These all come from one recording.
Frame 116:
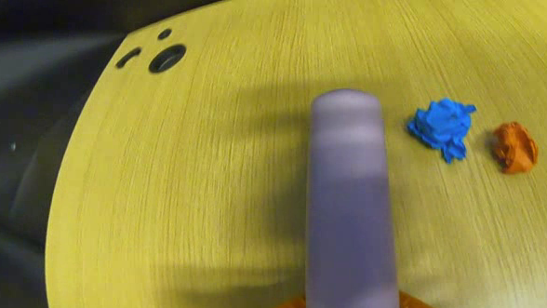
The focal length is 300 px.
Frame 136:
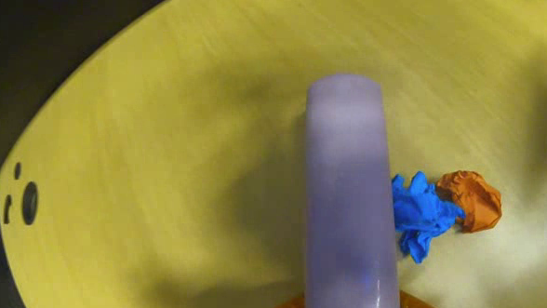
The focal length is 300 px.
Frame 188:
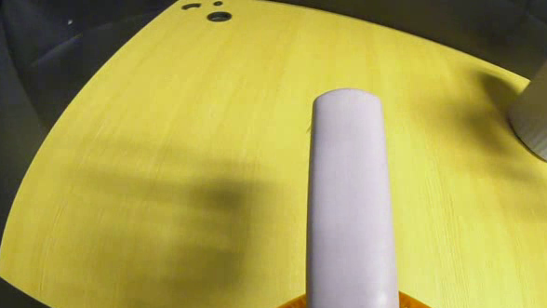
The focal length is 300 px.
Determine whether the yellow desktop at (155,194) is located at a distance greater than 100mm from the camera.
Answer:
yes
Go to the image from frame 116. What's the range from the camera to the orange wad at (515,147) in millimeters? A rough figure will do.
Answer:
about 149mm
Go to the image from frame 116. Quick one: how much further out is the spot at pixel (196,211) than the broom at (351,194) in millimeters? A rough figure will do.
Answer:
about 101mm
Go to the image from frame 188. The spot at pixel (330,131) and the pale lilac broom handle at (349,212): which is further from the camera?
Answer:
the spot at pixel (330,131)
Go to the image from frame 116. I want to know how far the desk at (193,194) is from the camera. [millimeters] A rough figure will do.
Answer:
about 220mm
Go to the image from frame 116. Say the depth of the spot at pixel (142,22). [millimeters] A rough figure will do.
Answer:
about 409mm
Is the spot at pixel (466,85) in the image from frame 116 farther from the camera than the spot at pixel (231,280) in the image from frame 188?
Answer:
no
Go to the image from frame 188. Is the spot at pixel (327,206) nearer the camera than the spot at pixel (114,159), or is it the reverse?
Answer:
the spot at pixel (327,206)
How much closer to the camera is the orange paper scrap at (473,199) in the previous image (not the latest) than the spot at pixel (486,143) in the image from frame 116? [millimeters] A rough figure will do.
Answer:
41mm
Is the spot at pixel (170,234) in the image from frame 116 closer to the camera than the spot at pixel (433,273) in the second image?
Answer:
no
